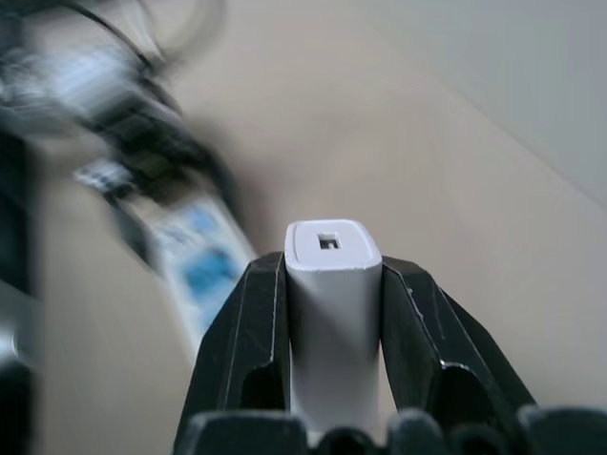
What's the depth of the spot at pixel (301, 392) in this frame? A rough figure will do. 9 cm
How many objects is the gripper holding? The gripper is holding one object.
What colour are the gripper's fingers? Black
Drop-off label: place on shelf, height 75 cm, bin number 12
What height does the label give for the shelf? 75 cm
Depth estimate for the spot located at (333, 303), please. A rough figure will do. 8 cm
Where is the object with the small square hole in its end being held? Between the two gripper fingers
